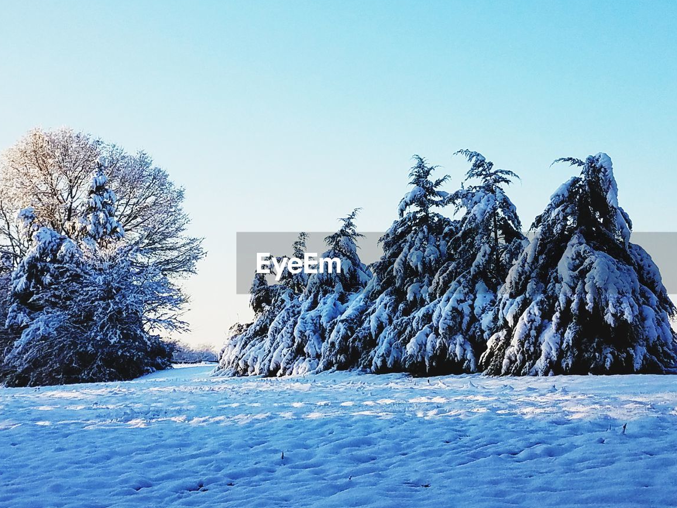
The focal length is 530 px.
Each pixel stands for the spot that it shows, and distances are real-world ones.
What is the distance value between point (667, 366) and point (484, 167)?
6.84m

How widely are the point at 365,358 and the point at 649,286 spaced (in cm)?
794

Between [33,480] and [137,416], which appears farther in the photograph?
[137,416]

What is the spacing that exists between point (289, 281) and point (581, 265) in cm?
1312

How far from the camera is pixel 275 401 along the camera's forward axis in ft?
32.7

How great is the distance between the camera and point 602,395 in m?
8.21

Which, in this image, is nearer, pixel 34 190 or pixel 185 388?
pixel 185 388

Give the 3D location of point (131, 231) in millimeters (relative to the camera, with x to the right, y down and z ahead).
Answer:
(-11904, -1289, 30658)

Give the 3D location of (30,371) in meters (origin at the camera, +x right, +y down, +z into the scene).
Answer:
(-14.41, 5.50, 24.84)

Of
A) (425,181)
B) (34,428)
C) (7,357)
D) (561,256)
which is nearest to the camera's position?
(34,428)

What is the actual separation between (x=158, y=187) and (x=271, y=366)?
16.5 m

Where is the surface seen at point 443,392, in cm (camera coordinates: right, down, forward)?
(204, 267, 1009)

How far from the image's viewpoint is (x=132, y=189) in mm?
30366

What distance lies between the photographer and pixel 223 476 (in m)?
5.34

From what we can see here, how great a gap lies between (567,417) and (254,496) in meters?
4.37

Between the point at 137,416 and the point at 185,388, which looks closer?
the point at 137,416

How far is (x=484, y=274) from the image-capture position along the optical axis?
48.6ft

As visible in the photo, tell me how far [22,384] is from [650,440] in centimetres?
2760

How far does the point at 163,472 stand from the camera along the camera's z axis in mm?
5511

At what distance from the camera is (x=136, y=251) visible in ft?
93.6

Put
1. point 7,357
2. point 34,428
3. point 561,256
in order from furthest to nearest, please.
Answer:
point 7,357 → point 561,256 → point 34,428

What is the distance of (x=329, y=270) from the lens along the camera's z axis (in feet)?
66.3

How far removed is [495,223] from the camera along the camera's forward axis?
14822mm
